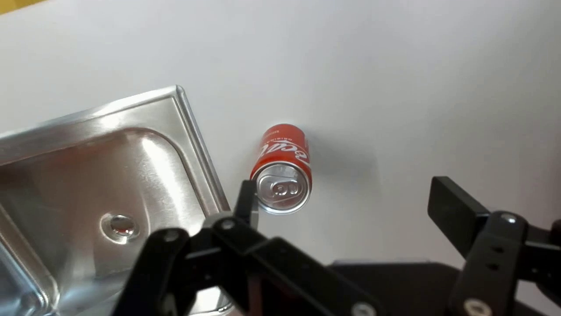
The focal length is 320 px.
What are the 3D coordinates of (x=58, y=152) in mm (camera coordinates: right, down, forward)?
(-347, -10, 498)

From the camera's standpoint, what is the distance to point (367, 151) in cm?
38.1

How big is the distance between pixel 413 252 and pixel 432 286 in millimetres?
389

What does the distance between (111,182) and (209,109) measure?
268mm

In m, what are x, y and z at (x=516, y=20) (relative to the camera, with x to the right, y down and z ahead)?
(0.234, -0.139, 0.323)

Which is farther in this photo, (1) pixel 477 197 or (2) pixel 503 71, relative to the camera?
(1) pixel 477 197

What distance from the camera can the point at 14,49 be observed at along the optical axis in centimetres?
33.9

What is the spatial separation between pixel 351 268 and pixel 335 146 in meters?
0.290

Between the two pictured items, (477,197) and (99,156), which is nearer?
(477,197)

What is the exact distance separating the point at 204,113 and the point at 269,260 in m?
0.299

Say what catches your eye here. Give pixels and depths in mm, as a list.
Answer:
- cola can (283,149): 288 mm

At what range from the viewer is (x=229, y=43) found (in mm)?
334

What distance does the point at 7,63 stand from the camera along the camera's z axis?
34.4 centimetres

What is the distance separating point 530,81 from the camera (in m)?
0.347

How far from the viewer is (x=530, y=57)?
1.105 ft

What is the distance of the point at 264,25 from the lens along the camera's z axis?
12.88 inches

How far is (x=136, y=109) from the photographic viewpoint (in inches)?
14.13

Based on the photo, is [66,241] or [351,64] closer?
[351,64]
